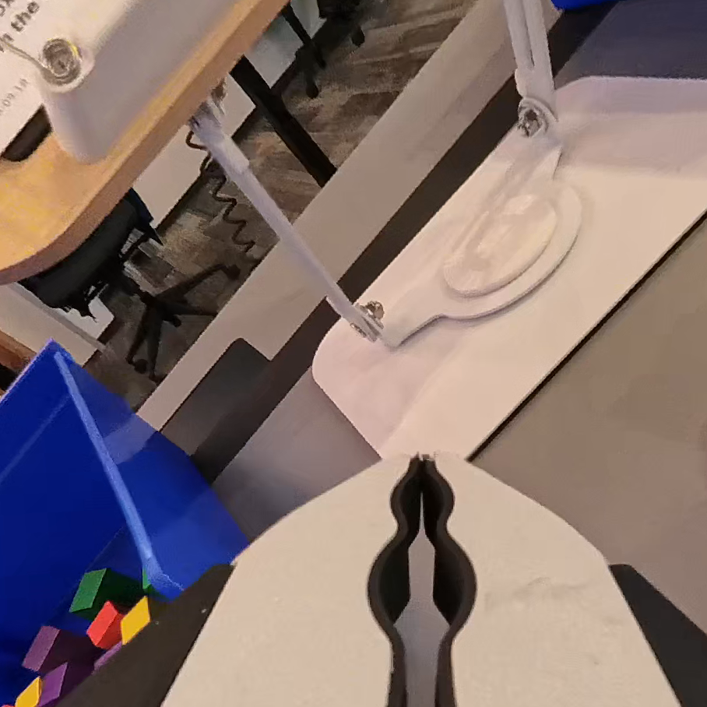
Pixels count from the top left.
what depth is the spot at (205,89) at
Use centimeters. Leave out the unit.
22
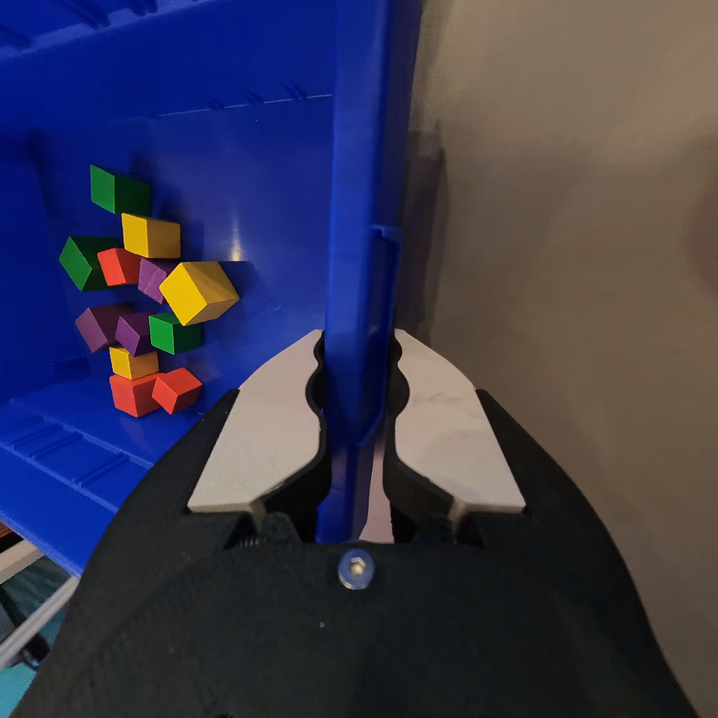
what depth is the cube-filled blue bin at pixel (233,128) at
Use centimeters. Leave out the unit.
15
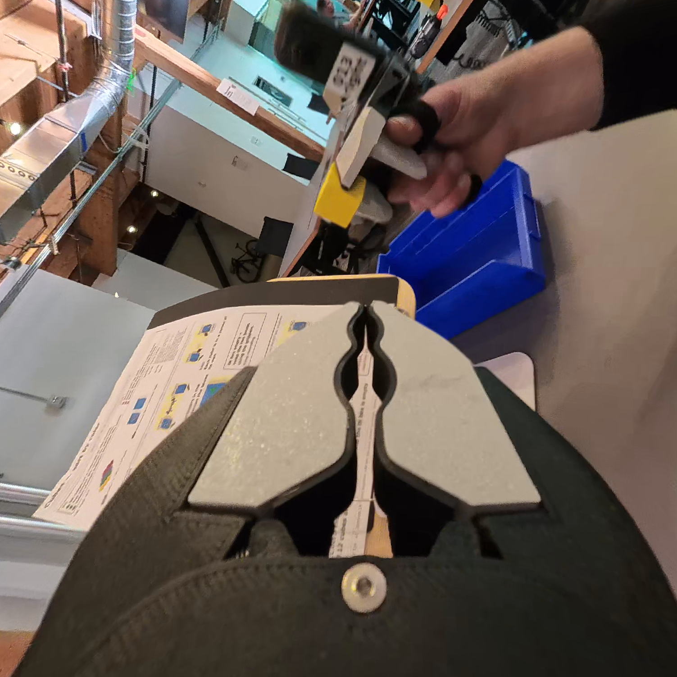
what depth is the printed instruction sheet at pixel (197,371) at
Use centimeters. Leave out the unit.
47
